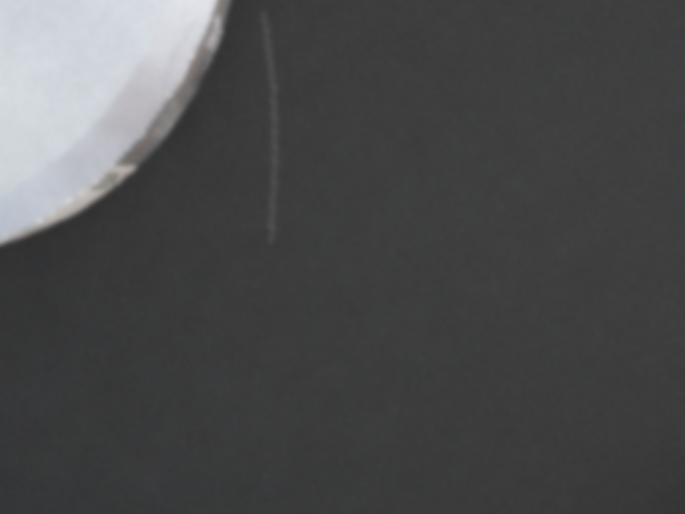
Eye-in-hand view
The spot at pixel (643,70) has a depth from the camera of 6.2 in.
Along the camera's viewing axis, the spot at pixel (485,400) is 6.2 in out.
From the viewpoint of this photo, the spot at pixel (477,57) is 6.1 in away.
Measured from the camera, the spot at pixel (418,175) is 6.1 in away.
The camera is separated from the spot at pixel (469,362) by 6.2 in.
